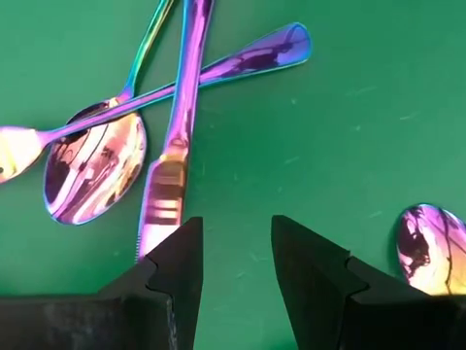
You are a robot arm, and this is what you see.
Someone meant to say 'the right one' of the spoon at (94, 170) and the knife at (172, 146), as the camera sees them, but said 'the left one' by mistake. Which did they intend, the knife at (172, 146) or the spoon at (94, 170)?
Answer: the knife
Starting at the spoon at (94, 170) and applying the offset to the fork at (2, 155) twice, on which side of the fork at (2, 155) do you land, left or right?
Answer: left
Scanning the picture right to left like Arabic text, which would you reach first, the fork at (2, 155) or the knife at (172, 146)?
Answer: the knife
